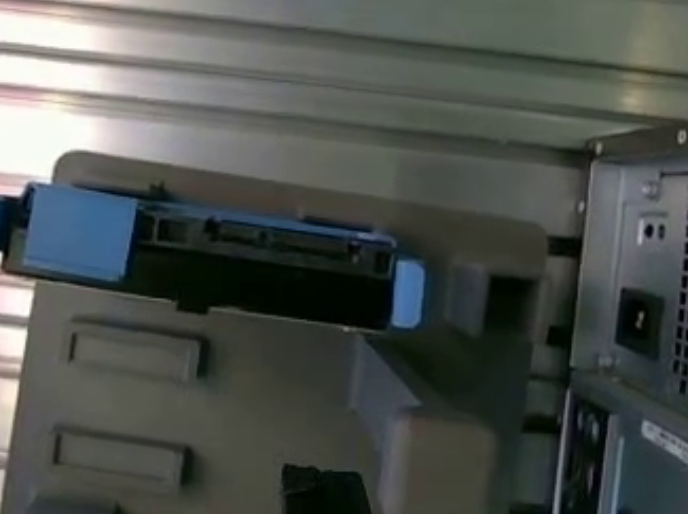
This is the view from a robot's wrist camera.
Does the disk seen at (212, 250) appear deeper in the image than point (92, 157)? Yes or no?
no
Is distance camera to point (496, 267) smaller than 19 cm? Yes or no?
no
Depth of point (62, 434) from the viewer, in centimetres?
Somewhere near 35.0 cm.
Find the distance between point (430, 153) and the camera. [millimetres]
Estimated at 375 mm.
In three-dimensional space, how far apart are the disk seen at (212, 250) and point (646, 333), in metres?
It's about 0.202 m.
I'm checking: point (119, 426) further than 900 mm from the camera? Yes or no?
no
